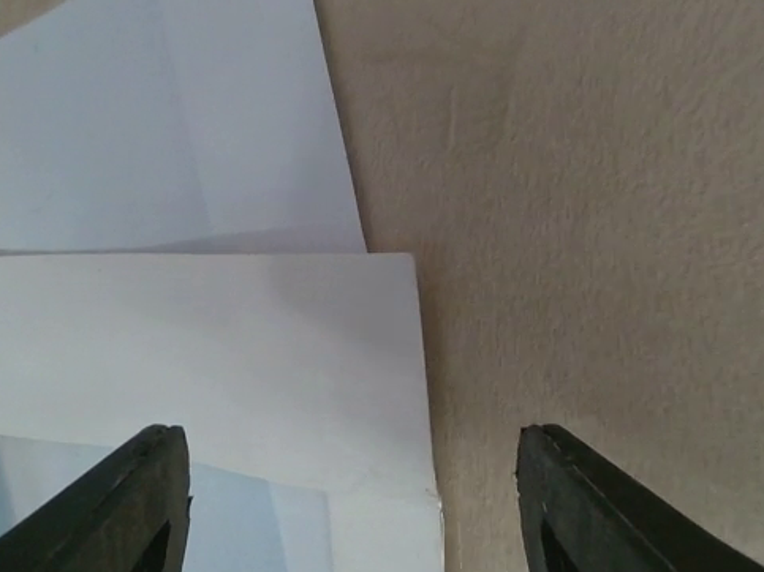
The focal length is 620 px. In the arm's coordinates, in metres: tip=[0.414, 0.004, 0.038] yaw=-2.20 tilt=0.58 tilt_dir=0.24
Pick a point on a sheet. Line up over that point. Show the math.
Sheet: at (285, 359)
Going straight down, the gripper lands at: (414, 408)
Error right in the picture ≈ -0.028 m
Error up in the picture ≈ 0.007 m
Picture right, in the arm's axes = (cos(yaw), sin(yaw)) = (cos(-2.20), sin(-2.20)) = (-0.589, -0.808)
Picture up, in the arm's axes = (-sin(yaw), cos(yaw)) = (0.808, -0.589)
Move = error right · picture right + error up · picture up = -0.028 · (-0.589, -0.808) + 0.007 · (0.808, -0.589) = (0.022, 0.019) m
Goal = tip + move = (0.414, 0.004) + (0.022, 0.019) = (0.436, 0.023) m
Length of the move = √(0.022² + 0.019²) = 0.029 m
Lined up to begin with (within 0.02 m)? 0.029 ≥ 0.02, so no
